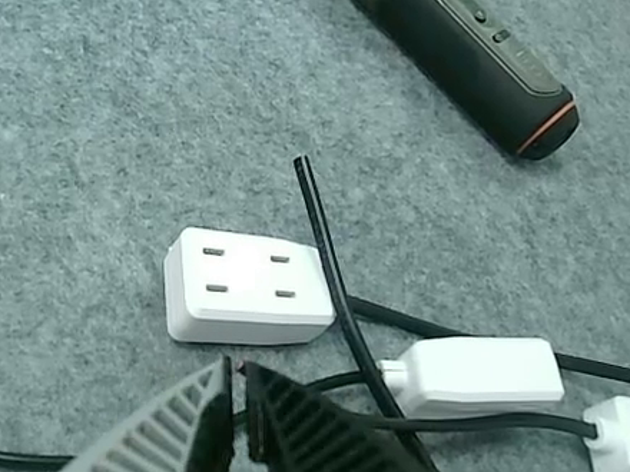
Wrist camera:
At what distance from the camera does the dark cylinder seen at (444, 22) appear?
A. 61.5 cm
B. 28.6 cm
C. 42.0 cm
B
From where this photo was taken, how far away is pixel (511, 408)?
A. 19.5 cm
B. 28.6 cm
A
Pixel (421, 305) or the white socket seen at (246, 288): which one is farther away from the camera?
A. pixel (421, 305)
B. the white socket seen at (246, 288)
A
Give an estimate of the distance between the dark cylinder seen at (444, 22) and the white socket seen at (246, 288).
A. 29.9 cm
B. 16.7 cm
B
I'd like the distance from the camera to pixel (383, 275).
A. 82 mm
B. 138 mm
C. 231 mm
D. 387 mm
C
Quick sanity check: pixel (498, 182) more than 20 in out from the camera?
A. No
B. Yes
A
